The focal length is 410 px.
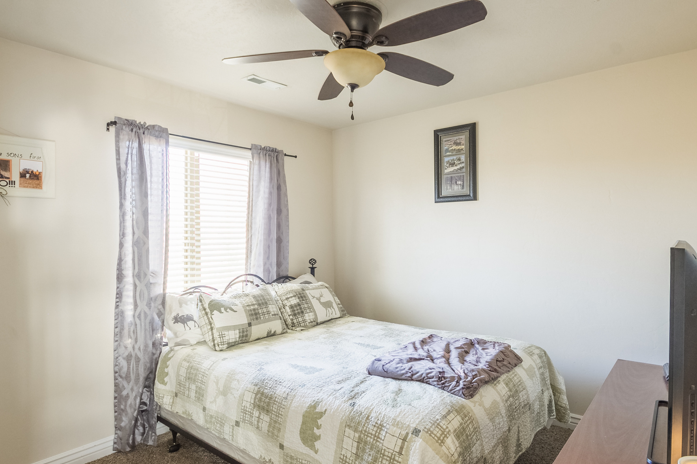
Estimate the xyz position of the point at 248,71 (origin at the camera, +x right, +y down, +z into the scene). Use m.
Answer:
(-0.70, -1.12, 2.88)

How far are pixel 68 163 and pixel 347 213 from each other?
2.60 m

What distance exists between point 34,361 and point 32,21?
197cm

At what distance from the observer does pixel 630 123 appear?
290 centimetres

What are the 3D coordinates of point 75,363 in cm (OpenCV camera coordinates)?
(-180, 87, 264)

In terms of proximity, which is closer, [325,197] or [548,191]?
[548,191]

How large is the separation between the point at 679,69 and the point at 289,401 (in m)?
3.15

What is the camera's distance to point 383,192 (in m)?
4.20

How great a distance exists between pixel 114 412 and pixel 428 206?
300 cm

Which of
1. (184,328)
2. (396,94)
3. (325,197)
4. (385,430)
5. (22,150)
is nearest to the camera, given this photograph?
(385,430)

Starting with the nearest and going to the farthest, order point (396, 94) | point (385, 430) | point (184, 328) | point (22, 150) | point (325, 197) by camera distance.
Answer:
point (385, 430), point (22, 150), point (184, 328), point (396, 94), point (325, 197)

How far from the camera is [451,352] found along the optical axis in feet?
7.93

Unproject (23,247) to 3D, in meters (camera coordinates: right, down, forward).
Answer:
(-1.98, 0.10, 2.44)

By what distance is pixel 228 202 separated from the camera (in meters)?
3.59

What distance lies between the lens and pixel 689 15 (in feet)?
7.38

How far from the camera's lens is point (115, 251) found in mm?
2830

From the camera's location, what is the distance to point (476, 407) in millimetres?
1896

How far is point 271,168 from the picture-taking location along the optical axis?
151 inches

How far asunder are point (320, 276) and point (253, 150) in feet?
4.97

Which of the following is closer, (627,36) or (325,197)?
(627,36)

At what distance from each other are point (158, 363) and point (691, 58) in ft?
13.3

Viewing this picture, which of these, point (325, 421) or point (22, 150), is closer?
point (325, 421)

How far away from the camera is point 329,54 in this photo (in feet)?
6.37
